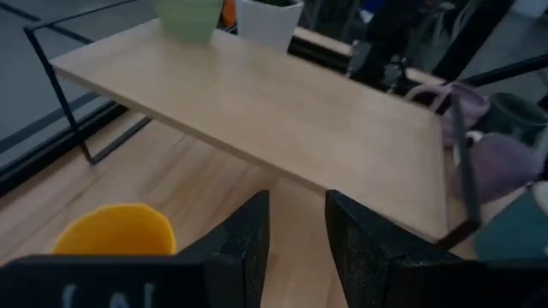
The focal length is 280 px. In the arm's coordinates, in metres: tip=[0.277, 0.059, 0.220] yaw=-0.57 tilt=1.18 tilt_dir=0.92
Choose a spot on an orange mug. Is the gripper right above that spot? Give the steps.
Orange mug: at (116, 228)
Spot straight below the gripper: (267, 287)
Error right in the image ≈ -0.124 m
Error up in the image ≈ 0.065 m
Image right, in the arm's axes = (cos(yaw), sin(yaw)) = (cos(-0.57), sin(-0.57)) = (0.842, -0.540)
Image up, in the arm's axes = (-sin(yaw), cos(yaw)) = (0.540, 0.842)
Move = error right * image right + error up * image up = -0.124 * (0.842, -0.540) + 0.065 * (0.540, 0.842) = (-0.069, 0.122) m
Target = tip + move = (0.277, 0.059) + (-0.069, 0.122) = (0.208, 0.181) m
Length of the move = sqrt((-0.069)^2 + 0.122^2) = 0.140 m
Lined up (within 0.02 m)? 0.140 >= 0.02, so no
